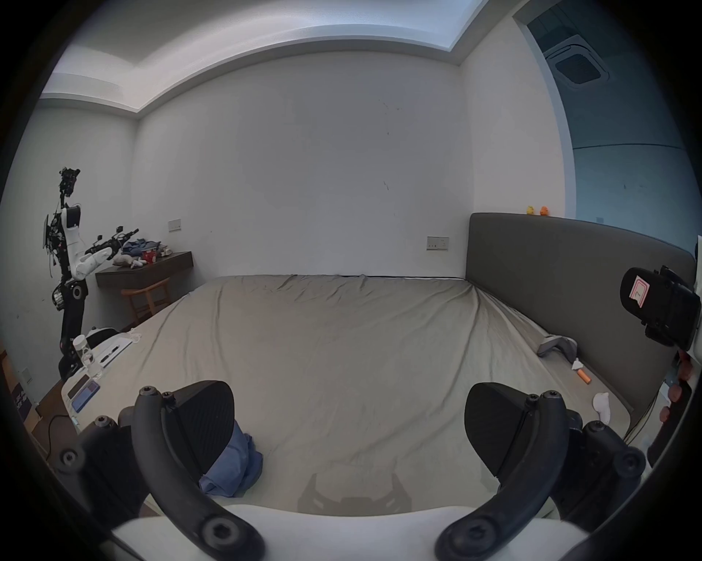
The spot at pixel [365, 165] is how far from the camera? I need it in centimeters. About 127 cm.
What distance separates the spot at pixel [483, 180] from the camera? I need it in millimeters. About 1156 mm.
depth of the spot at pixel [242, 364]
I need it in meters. About 0.57 m.
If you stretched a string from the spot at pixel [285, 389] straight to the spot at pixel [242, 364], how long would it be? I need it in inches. About 7 in.
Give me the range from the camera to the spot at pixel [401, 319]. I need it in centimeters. About 87 cm.
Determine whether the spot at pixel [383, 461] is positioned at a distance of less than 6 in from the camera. Nope.
